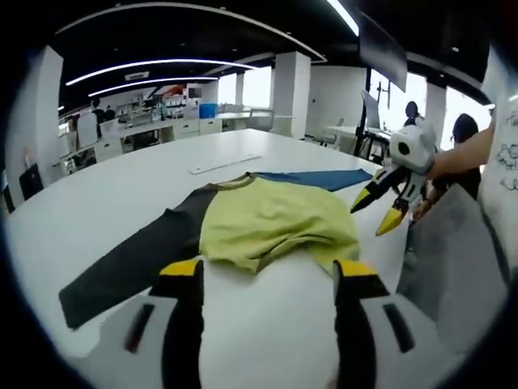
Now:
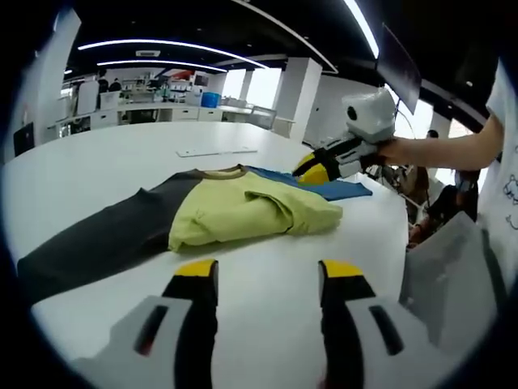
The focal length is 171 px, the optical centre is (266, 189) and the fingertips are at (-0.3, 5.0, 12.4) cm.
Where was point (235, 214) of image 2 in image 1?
[252, 219]
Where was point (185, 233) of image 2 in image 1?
[213, 242]
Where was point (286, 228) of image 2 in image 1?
[300, 227]
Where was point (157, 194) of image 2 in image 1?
[182, 212]
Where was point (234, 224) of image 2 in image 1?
[254, 230]
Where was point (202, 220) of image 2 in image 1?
[225, 229]
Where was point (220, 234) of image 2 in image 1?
[243, 241]
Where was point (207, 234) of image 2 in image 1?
[231, 240]
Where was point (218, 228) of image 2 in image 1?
[240, 233]
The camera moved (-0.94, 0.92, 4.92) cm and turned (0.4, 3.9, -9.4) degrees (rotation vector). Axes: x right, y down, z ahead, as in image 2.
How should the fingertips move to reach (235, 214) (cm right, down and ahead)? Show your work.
Match in image 1: (252, 219)
Lens distortion: small
With the camera's turn undone = (252, 219) rotated by (-0.4, -3.9, 9.4) degrees = (235, 217)
Shift in y = 217 - 214 = 3 px, too small to triangulate
Estimated depth ≈ 22.0 cm
Right of the camera = (x - centre x) × depth / focal length = (235 - 266) × 22.0 / 171 = -4.0 cm
Down from the camera = (y - centre y) × depth / focal length = (214 - 189) × 22.0 / 171 = 3.2 cm
From the fingertips = (right, down, depth) - fingertips = (-4.0, 3.2, 22.0) - (-0.3, 5.0, 12.4) = (-3.7, -1.8, 9.6) cm
Between the fingers? no
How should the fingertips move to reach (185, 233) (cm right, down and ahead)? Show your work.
Match in image 1: (213, 242)
Lens distortion: small
With the camera's turn undone = (213, 242) rotated by (-0.4, -3.9, 9.4) degrees = (192, 234)
Shift in x = 192 - 185 = 7 px, too small to triangulate
Estimated depth ≈ 19.6 cm
Right of the camera ≈ -10.3 cm
Down from the camera ≈ 5.7 cm
From the fingertips = (right, down, depth) - fingertips = (-10.3, 5.7, 19.6) - (-0.3, 5.0, 12.4) = (-10.0, 0.7, 7.2) cm
Between the fingers? no
